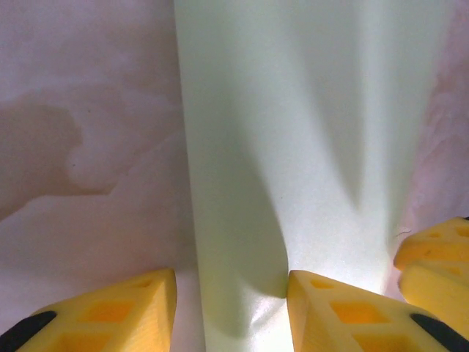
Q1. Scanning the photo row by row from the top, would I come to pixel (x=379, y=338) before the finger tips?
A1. no

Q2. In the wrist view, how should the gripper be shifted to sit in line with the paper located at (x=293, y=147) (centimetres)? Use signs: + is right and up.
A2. 2.2, 3.7

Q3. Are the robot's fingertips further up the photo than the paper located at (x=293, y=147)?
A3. no

